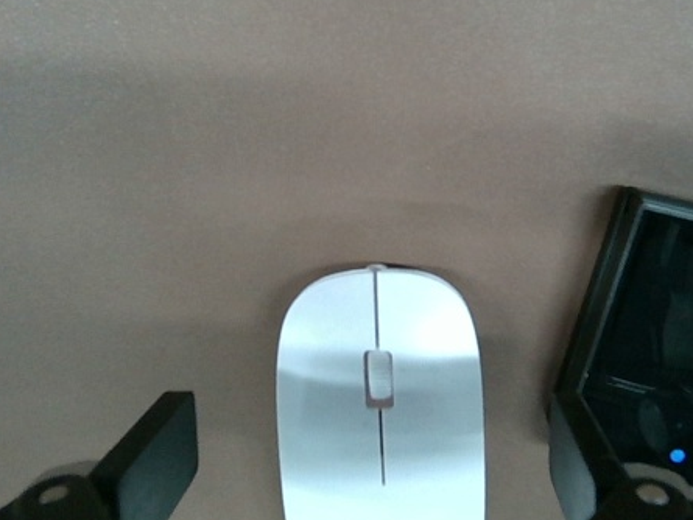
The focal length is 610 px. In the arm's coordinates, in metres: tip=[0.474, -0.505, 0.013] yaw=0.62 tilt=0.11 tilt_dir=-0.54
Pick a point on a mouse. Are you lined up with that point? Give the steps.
Mouse: pixel (380, 369)
Where the gripper would land: (373, 429)
Error right in the picture: about 0.002 m
Error up in the picture: about 0.018 m
Picture right, in the arm's axes = (cos(yaw), sin(yaw)) = (cos(0.62), sin(0.62)) = (0.814, 0.581)
Picture up, in the arm's axes = (-sin(yaw), cos(yaw)) = (-0.581, 0.814)
Move = error right * picture right + error up * picture up = 0.002 * (0.814, 0.581) + 0.018 * (-0.581, 0.814) = (-0.009, 0.016) m
New position = tip + move = (0.474, -0.505) + (-0.009, 0.016) = (0.465, -0.489) m
Distance to move = sqrt((-0.009)^2 + 0.016^2) = 0.018 m
Lined up (within 0.02 m)? 0.018 < 0.02, so yes
